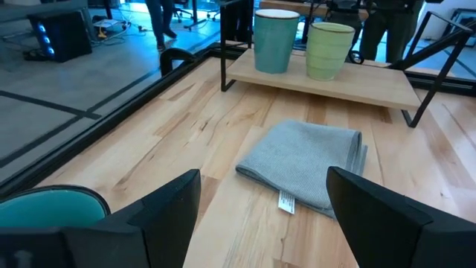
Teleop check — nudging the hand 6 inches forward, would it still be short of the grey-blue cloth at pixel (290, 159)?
Yep
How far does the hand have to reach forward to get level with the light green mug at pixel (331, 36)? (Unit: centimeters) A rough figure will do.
40 centimeters
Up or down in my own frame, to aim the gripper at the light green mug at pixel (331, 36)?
Up
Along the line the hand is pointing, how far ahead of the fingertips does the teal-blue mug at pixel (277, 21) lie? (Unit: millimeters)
414 millimeters
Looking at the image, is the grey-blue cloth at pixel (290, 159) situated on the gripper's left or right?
Right
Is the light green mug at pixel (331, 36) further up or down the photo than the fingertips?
Up
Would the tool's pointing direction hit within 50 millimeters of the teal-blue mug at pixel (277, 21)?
Nope
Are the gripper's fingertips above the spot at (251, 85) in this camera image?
Nope
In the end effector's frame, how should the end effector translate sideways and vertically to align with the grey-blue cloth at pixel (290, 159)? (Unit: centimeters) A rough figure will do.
Right: 6 centimeters and down: 10 centimeters
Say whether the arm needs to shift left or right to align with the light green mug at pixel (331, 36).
Right
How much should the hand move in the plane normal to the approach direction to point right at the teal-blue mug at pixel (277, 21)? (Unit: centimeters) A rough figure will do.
Right: 6 centimeters and up: 10 centimeters
